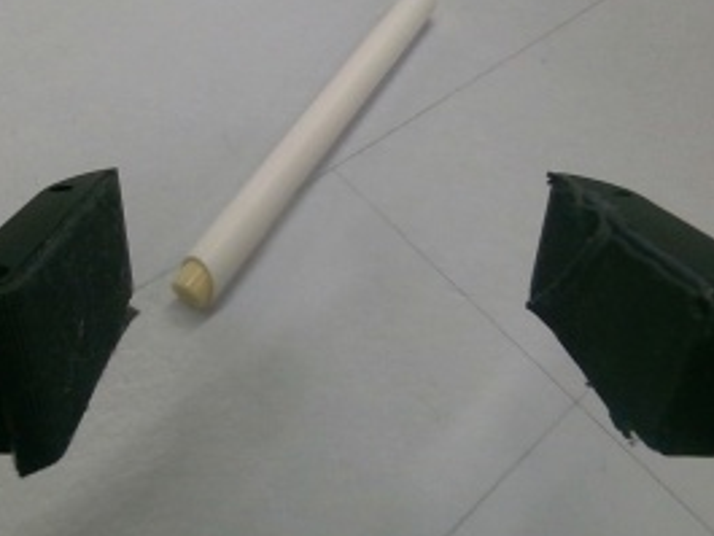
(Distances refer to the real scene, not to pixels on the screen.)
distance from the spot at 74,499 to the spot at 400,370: 0.084 meters
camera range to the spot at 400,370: 0.153 meters
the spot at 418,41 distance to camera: 0.215 meters
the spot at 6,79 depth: 0.178 meters
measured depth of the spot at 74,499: 0.124 meters
